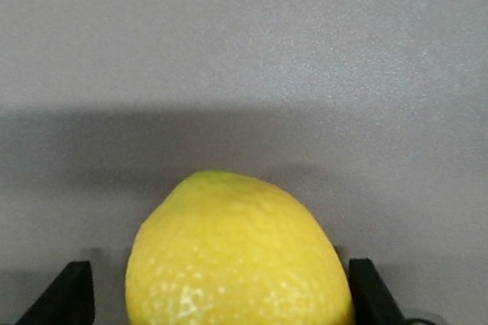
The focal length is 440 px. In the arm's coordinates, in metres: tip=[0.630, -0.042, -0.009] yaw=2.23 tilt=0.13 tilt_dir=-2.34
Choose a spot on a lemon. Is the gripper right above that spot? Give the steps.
Lemon: at (238, 280)
Spot straight below the gripper: (222, 266)
Offset right in the image ≈ 0.009 m
Offset up in the image ≈ 0.016 m (as if seen from straight overhead; perspective puts the point's pixel below the landing spot)
Image right, in the arm's axes = (cos(yaw), sin(yaw)) = (cos(2.23), sin(2.23)) = (-0.612, 0.790)
Image up, in the arm's axes = (-sin(yaw), cos(yaw)) = (-0.790, -0.612)
Move = offset right · image right + offset up · image up = 0.009 · (-0.612, 0.790) + 0.016 · (-0.790, -0.612) = (-0.018, -0.003) m
New position = tip + move = (0.630, -0.042) + (-0.018, -0.003) = (0.612, -0.045) m
Distance to move = √((-0.018)² + (-0.003)²) = 0.018 m
Lined up (within 0.02 m)? 0.018 < 0.02, so yes
